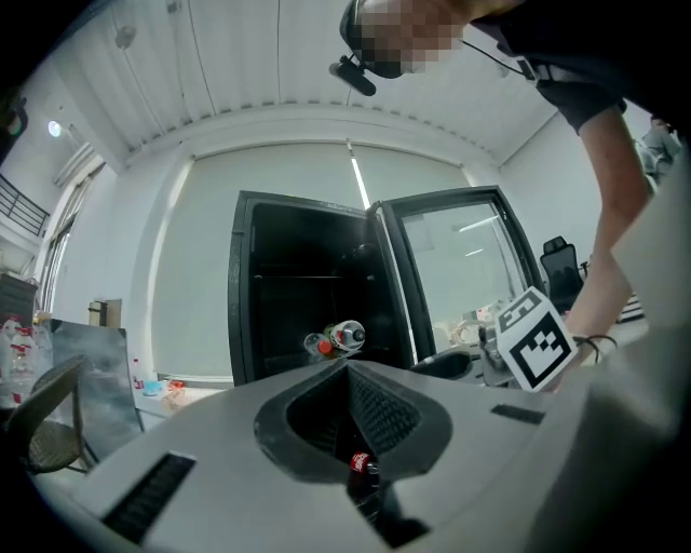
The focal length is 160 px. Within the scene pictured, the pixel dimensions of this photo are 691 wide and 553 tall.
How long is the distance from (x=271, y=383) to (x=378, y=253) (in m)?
0.39

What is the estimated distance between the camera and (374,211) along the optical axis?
0.43m

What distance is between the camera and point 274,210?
0.32 meters

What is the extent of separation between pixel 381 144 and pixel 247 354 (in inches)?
90.59

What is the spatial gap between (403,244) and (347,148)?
1.82 meters

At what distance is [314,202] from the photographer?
358mm

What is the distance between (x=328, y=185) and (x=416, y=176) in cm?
108.3

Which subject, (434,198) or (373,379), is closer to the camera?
(373,379)

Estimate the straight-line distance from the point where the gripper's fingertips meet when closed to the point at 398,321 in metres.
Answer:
0.29

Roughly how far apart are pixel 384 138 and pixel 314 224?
2024mm

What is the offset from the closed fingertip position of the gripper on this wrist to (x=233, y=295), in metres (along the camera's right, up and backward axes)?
(-0.192, 0.027, -0.128)

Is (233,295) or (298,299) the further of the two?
(298,299)

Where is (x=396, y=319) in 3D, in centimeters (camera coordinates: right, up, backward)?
(12.5, -9.5, -37.4)

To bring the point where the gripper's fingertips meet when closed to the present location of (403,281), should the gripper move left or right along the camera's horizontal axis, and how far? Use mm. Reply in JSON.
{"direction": "right", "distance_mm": 135}

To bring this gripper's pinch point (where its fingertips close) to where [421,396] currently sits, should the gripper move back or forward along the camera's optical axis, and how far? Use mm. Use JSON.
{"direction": "back", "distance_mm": 52}

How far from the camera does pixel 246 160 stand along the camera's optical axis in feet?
4.13

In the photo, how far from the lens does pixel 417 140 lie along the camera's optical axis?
161.5cm

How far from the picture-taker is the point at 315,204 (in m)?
0.36

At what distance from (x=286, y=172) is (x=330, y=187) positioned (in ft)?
1.47

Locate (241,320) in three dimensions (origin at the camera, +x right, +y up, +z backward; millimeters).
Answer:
(-168, -66, -234)

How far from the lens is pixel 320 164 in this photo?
1389mm

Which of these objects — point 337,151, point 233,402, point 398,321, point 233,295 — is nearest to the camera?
point 233,402

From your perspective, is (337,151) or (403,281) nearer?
(403,281)

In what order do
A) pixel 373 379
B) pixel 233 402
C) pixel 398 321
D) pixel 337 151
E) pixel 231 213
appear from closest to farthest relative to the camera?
1. pixel 233 402
2. pixel 373 379
3. pixel 398 321
4. pixel 231 213
5. pixel 337 151

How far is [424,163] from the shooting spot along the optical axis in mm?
1762

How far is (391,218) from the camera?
0.41 metres

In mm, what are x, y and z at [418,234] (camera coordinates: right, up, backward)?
(201, 122, -412)
